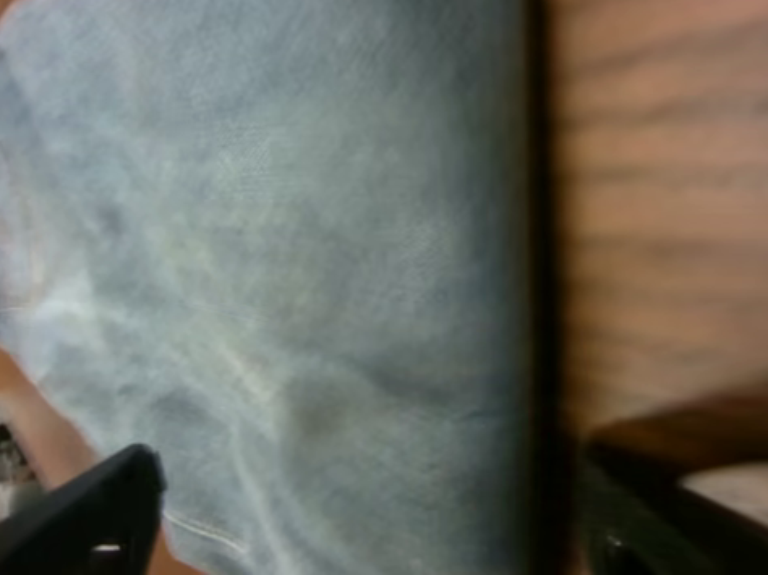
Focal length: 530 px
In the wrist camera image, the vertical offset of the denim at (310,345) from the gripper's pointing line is 1.0 cm up.
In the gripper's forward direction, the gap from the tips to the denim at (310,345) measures 2.8 cm.
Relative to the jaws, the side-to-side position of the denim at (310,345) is 1.3 cm left.
